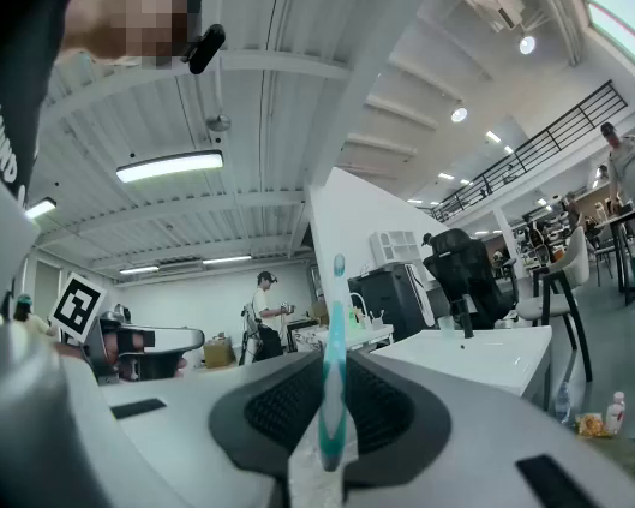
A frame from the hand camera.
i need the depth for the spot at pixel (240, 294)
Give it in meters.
4.62
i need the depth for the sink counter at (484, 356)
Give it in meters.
0.42
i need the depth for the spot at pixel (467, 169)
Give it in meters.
5.02
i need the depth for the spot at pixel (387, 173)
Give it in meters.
6.89
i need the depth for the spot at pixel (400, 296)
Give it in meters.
1.68
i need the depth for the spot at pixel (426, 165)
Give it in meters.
6.06
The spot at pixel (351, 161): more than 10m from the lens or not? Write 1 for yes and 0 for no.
0
